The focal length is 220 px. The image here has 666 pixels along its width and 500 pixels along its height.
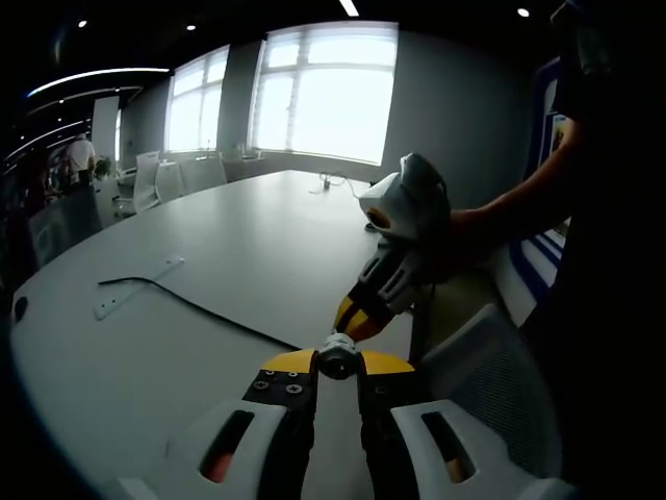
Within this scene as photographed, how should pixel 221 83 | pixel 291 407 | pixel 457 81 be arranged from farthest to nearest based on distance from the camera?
pixel 221 83, pixel 457 81, pixel 291 407

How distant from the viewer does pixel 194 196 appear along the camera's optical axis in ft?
3.336

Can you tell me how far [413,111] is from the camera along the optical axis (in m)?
1.764

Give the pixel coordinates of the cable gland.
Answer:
(339,357)

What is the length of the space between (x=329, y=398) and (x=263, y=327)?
17.1 cm

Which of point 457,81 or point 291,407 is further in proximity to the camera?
point 457,81

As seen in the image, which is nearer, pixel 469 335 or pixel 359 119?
pixel 469 335

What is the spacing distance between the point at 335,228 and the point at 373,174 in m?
1.696

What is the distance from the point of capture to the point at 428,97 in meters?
1.637

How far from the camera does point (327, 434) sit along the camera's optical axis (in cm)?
20.9

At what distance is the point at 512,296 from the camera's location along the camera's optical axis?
154.3 centimetres

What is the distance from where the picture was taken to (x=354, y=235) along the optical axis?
2.542ft

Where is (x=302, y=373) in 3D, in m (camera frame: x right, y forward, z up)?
(-0.015, 0.087, -0.054)

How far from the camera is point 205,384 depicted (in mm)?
234

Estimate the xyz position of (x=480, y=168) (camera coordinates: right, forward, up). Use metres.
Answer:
(1.425, 1.738, 0.842)

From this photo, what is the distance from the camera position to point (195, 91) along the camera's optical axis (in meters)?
2.541

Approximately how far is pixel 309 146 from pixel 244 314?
98.70 inches

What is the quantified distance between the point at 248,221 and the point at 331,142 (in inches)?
77.74
